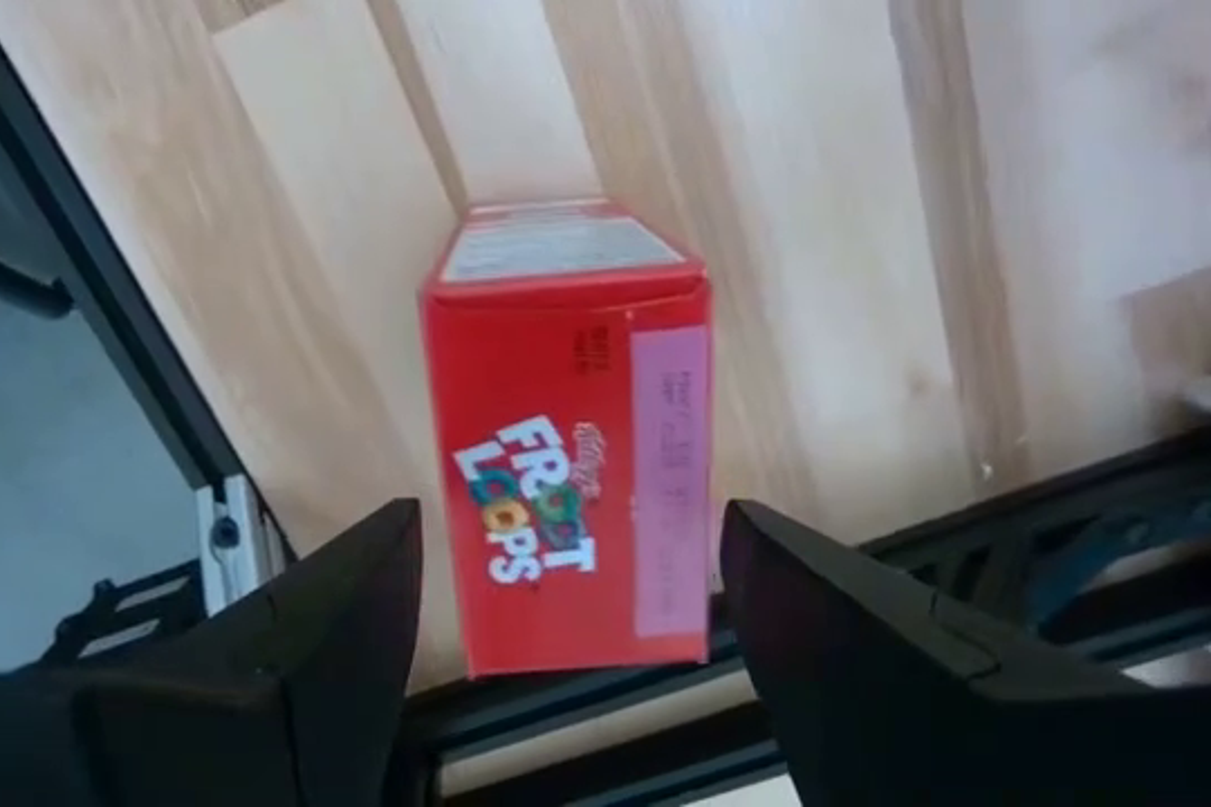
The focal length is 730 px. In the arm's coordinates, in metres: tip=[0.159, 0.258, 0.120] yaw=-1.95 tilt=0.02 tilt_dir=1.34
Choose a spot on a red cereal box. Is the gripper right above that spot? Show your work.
Red cereal box: at (566, 438)
Spot straight below the gripper: (572, 509)
Error right in the image: about -0.002 m
Error up in the image: about 0.012 m
Image right, in the arm's axes = (cos(yaw), sin(yaw)) = (cos(-1.95), sin(-1.95)) = (-0.370, -0.929)
Image up, in the arm's axes = (-sin(yaw), cos(yaw)) = (0.929, -0.370)
Move = error right * image right + error up * image up = -0.002 * (-0.370, -0.929) + 0.012 * (0.929, -0.370) = (0.012, -0.003) m
Goal = tip + move = (0.159, 0.258) + (0.012, -0.003) = (0.171, 0.255) m
Distance to move = sqrt(0.012^2 + (-0.003)^2) = 0.012 m
Lined up (within 0.02 m)? 0.012 < 0.02, so yes
